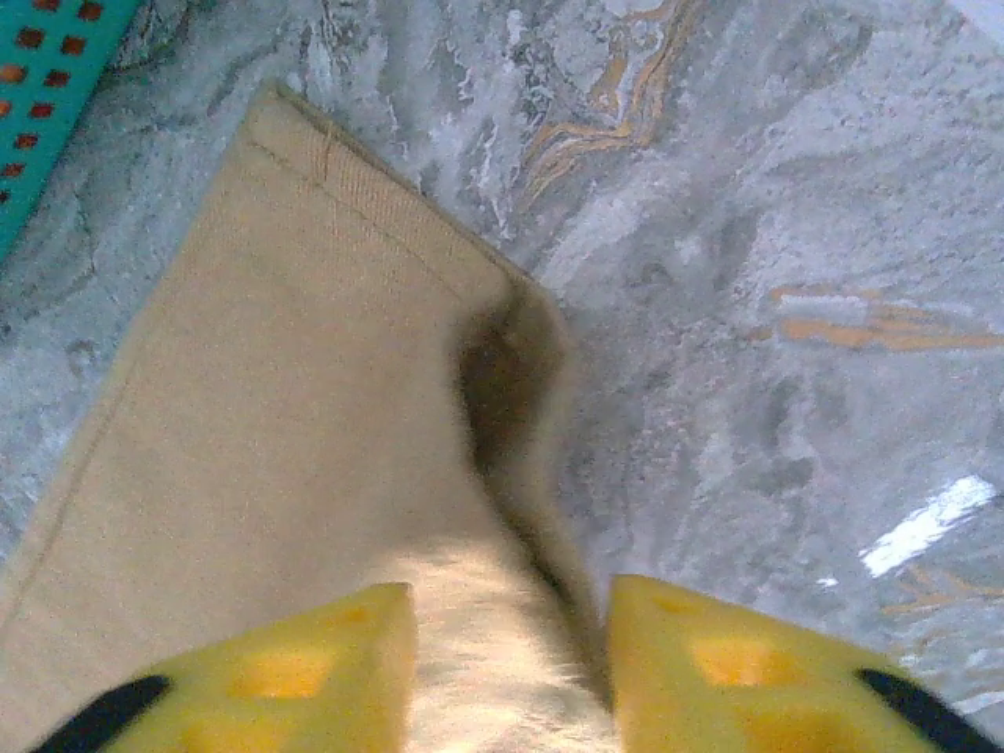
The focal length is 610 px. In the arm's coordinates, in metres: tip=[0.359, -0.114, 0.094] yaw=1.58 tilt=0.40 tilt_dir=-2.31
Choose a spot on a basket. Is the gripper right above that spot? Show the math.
Basket: at (57, 43)
Where the gripper would land: (592, 459)
Error right in the picture ≈ -0.132 m
Error up in the picture ≈ 0.110 m
Picture right, in the arm's axes = (cos(yaw), sin(yaw)) = (cos(1.58), sin(1.58)) = (-0.009, 1.000)
Picture up, in the arm's axes = (-sin(yaw), cos(yaw)) = (-1.000, -0.009)
Move = error right * picture right + error up * picture up = -0.132 * (-0.009, 1.000) + 0.110 * (-1.000, -0.009) = (-0.109, -0.133) m
Goal = tip + move = (0.359, -0.114) + (-0.109, -0.133) = (0.250, -0.247) m
Distance to move = sqrt((-0.109)^2 + (-0.133)^2) = 0.172 m
Lined up (within 0.02 m)? 0.172 >= 0.02, so no
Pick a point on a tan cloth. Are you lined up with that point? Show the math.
Tan cloth: at (336, 391)
Where the gripper would land: (592, 459)
Error right in the picture ≈ -0.073 m
Error up in the picture ≈ 0.017 m
Picture right, in the arm's axes = (cos(yaw), sin(yaw)) = (cos(1.58), sin(1.58)) = (-0.009, 1.000)
Picture up, in the arm's axes = (-sin(yaw), cos(yaw)) = (-1.000, -0.009)
Move = error right * picture right + error up * picture up = -0.073 * (-0.009, 1.000) + 0.017 * (-1.000, -0.009) = (-0.016, -0.073) m
Goal = tip + move = (0.359, -0.114) + (-0.016, -0.073) = (0.343, -0.187) m
Distance to move = sqrt((-0.016)^2 + (-0.073)^2) = 0.075 m
Lined up (within 0.02 m)? 0.075 >= 0.02, so no
